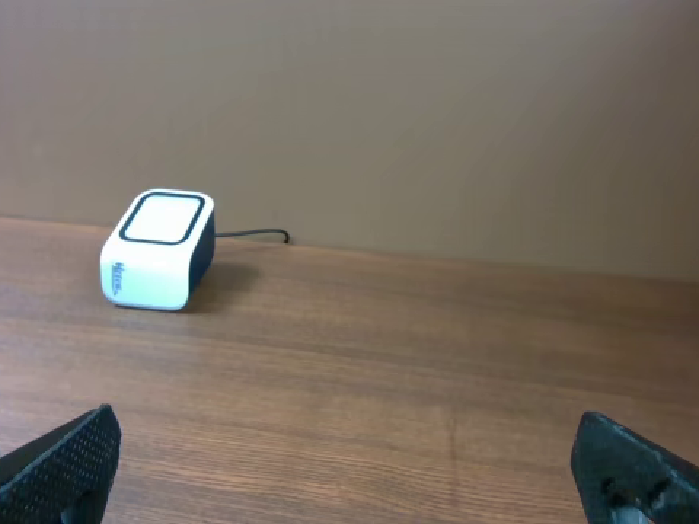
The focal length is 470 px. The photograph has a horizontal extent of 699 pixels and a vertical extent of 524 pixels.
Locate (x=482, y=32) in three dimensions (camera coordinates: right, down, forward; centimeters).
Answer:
(14.7, -25.3, 51.8)

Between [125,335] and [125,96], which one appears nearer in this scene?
[125,335]

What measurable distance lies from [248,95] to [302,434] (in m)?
0.406

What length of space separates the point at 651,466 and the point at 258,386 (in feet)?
1.113

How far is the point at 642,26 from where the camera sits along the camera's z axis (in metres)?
0.504

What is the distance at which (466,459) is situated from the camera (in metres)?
0.329

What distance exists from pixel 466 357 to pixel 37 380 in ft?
1.188

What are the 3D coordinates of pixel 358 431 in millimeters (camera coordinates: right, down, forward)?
(7, 124, 346)

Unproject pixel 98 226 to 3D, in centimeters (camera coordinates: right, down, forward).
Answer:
(-35.1, -5.0, 65.6)

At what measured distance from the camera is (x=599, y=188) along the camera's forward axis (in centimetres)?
58.4

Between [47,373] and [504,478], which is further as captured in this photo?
[47,373]

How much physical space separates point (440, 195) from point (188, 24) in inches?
14.20

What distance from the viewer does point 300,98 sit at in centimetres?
56.3

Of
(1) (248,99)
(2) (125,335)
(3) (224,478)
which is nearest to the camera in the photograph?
(3) (224,478)

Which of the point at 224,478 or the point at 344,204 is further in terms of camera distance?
the point at 344,204

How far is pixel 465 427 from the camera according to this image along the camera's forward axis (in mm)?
357

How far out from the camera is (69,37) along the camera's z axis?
550 millimetres

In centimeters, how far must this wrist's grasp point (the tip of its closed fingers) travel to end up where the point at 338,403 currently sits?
28.5

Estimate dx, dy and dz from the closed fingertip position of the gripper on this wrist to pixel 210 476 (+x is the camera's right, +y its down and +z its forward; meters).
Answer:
(-0.088, 0.103, 0.205)

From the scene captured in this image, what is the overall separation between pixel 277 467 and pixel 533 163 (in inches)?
18.06

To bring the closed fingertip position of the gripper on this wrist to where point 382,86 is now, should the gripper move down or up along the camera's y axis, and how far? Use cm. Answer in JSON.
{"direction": "up", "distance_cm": 24.0}

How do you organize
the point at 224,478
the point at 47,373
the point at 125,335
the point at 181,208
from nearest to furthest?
the point at 224,478, the point at 47,373, the point at 125,335, the point at 181,208

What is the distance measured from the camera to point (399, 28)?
1.712 ft

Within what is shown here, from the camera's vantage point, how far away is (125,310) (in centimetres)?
46.6

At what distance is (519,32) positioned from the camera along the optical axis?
1.690 feet

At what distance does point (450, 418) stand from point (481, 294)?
218 millimetres

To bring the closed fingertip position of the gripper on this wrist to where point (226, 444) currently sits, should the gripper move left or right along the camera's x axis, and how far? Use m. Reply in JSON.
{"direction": "left", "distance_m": 0.084}
